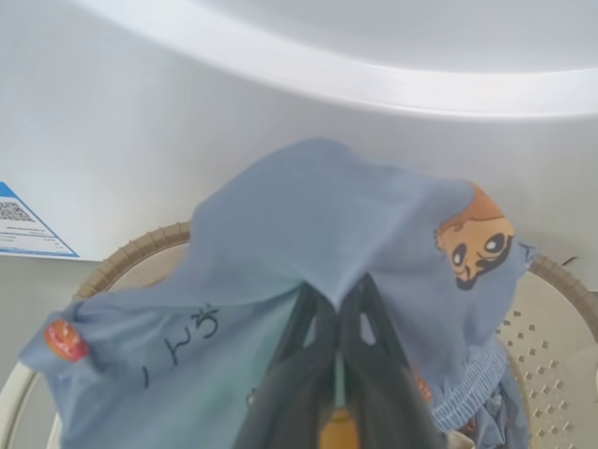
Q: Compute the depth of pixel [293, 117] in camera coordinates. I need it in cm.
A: About 21.1 centimeters
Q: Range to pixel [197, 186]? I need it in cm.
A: About 26.9 centimeters
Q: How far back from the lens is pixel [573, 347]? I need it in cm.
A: About 25.2 centimeters
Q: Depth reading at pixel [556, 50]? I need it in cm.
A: About 18.4 centimeters
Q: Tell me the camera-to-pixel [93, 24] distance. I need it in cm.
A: About 17.8 centimeters
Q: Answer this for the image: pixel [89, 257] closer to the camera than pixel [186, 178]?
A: No
